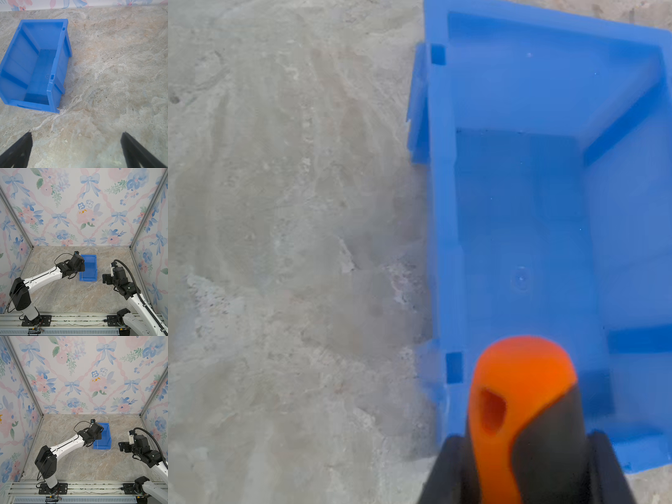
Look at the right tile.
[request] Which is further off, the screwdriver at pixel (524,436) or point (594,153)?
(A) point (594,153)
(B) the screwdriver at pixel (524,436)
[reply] A
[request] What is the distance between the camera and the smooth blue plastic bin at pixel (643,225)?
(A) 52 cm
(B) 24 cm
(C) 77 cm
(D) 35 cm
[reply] B
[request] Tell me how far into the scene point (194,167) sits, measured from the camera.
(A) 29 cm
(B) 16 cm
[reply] A
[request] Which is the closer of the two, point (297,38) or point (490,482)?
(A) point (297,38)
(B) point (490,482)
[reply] B
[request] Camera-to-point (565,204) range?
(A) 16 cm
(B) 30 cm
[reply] B
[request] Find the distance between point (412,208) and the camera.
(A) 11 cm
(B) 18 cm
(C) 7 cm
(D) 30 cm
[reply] D
